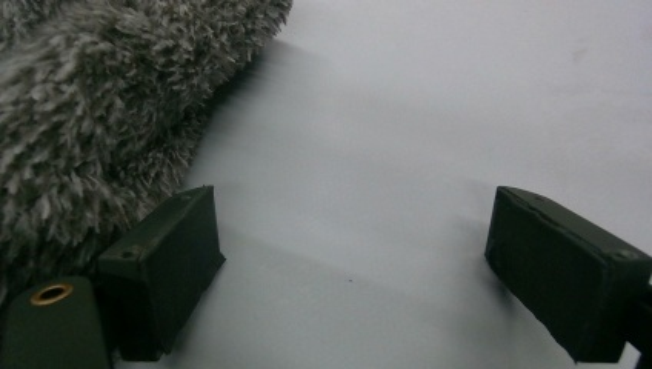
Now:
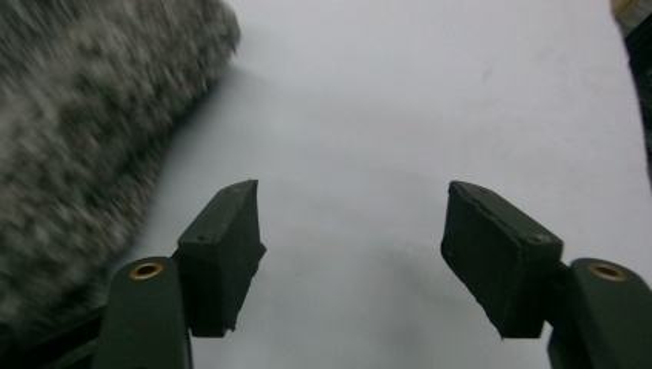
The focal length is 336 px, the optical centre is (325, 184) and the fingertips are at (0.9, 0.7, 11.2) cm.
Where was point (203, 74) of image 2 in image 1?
[253, 45]
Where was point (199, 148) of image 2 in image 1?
[240, 129]
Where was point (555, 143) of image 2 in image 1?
out of view
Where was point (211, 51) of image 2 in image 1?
[259, 16]
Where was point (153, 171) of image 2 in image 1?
[188, 150]
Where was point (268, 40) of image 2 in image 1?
[323, 16]
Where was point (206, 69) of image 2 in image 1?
[253, 37]
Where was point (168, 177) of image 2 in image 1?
[205, 158]
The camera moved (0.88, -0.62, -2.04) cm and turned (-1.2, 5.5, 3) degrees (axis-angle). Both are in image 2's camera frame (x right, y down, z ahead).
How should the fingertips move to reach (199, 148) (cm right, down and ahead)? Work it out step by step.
Match in image 1: (240, 129)
Lens distortion: small
Without the rotation = (240, 129) rotated by (1.2, -5.5, -3) degrees = (201, 126)
Parallax in y = 126 - 148 = -22 px
Pixels from centre = 126 - 184 = -58 px
Depth = (focal length * move down - pixels from centre * move ahead) / parallax = (336 * (-0.62) - (-58) * (-2.04)) / (-22) = (-208.32 - 118.32) / (-22) = -326.64 / (-22) = 14.8 cm
Right of the camera = (x - centre x) * depth / focal length = (199 - 325) * 14.8 / 336 = -5.6 cm
Down from the camera = (y - centre y) * depth / focal length = (148 - 184) * 14.8 / 336 = -1.6 cm
From the fingertips = (right, down, depth) - fingertips = (-5.6, -1.6, 14.8) - (0.9, 0.7, 11.2) = (-6.5, -2.3, 3.6) cm
Would closing now pinch that exact spot? no
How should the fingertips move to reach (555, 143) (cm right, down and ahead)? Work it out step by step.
Match in image 1: out of view, so can't triangulate
Depth by eye ~ 14.3 cm
Right of the camera = (x - centre x) * depth / focal length = (555 - 325) * 14.3 / 336 = 9.8 cm
Down from the camera = (y - centre y) * depth / focal length = (143 - 184) * 14.3 / 336 = -1.7 cm
From the fingertips = (right, down, depth) - fingertips = (9.8, -1.7, 14.3) - (0.9, 0.7, 11.2) = (8.9, -2.4, 3.1) cm
Would closing now pinch that exact spot? no
